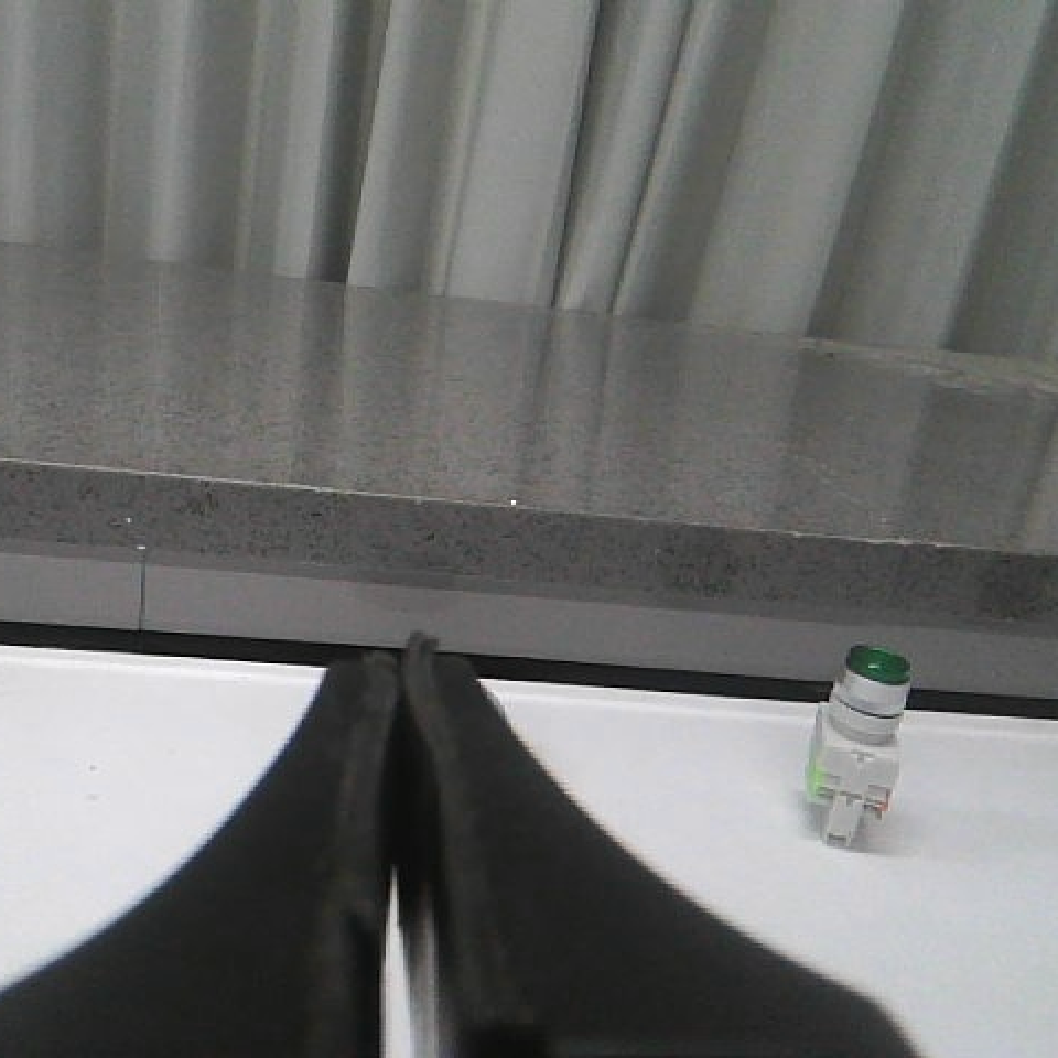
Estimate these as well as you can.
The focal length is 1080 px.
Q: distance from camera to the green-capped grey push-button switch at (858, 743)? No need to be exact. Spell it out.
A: forty-four centimetres
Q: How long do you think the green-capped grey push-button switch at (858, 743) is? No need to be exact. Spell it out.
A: eight centimetres
